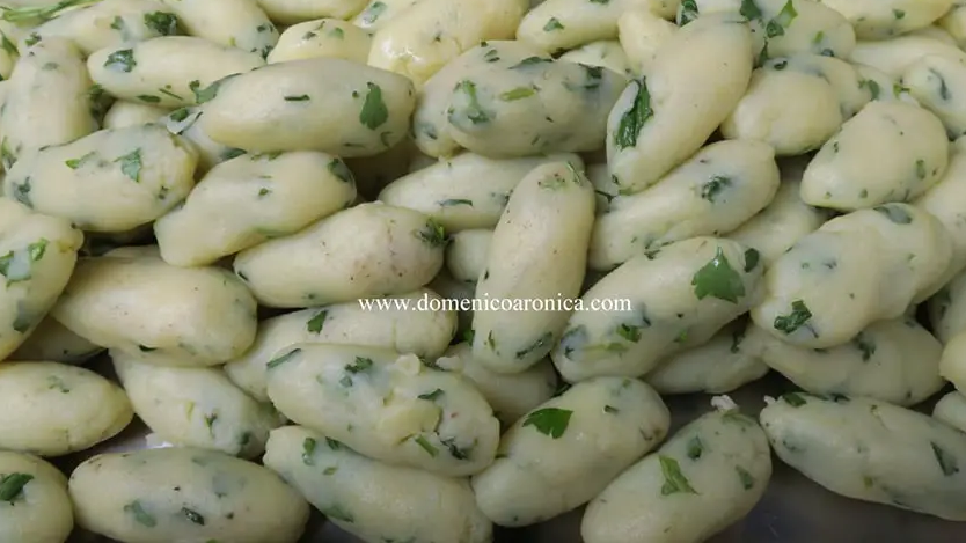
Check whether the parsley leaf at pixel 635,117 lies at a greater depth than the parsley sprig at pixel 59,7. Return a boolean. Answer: False
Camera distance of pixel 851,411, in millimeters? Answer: The z-distance from the camera to pixel 851,411 is 428 mm.
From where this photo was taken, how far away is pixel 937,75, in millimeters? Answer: From the lens, pixel 937,75 is about 488 mm away.
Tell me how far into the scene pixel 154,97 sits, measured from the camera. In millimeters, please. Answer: In camera coordinates, pixel 154,97 has a depth of 486 mm.
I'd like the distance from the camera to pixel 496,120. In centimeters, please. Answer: Pixel 496,120 appears at a camera distance of 43.8 cm.
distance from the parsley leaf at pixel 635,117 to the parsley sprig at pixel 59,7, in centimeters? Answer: The real-world distance between the parsley leaf at pixel 635,117 and the parsley sprig at pixel 59,7 is approximately 23.6 cm.
